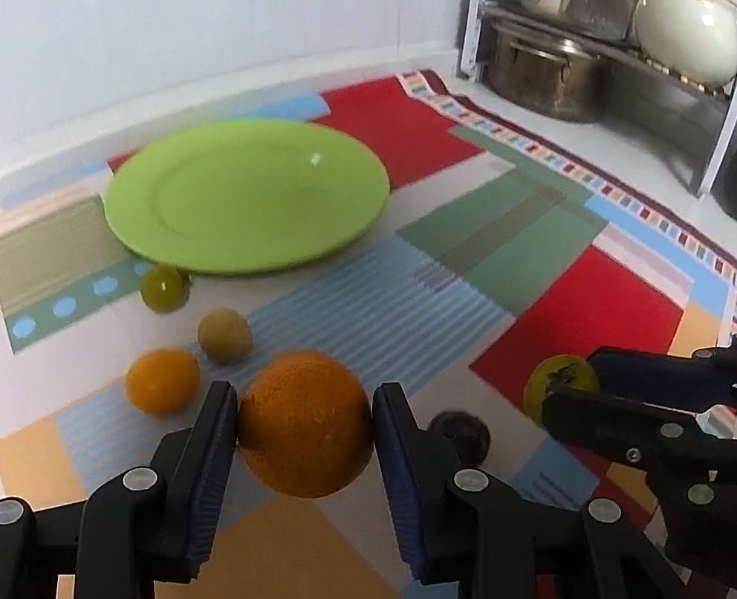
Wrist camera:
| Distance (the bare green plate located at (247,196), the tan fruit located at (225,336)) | 15.4 centimetres |
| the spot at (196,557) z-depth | 6.6 centimetres |
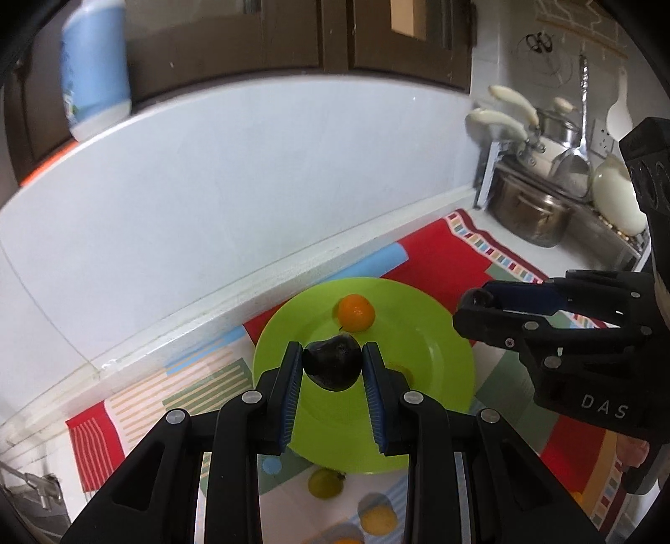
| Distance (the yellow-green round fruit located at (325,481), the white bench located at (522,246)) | 50.9 centimetres |
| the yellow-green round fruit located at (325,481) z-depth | 15.2 centimetres |
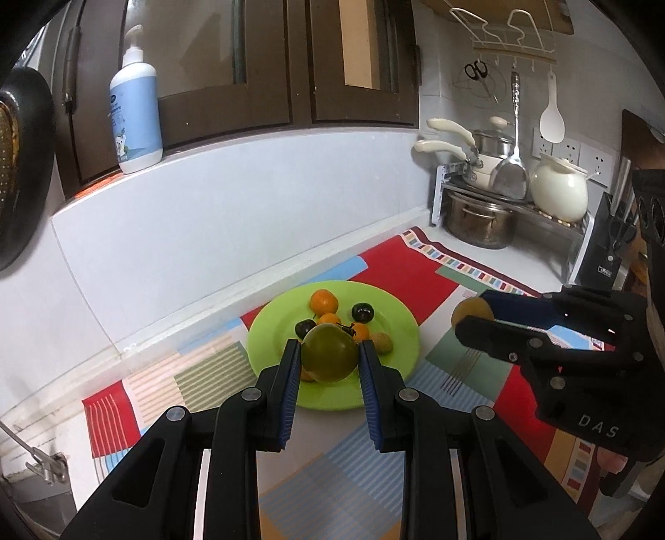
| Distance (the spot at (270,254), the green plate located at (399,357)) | 23.0 centimetres |
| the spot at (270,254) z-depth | 36.9 centimetres |
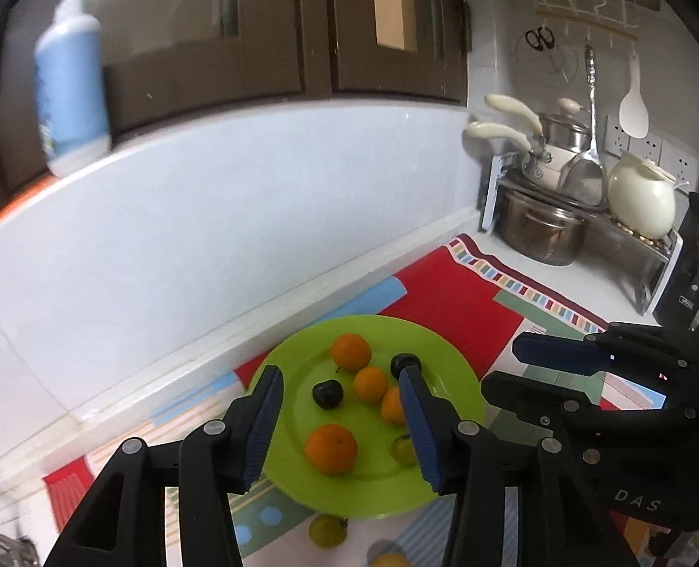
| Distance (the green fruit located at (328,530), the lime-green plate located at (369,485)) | 5.1 centimetres |
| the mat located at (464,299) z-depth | 38.4 centimetres |
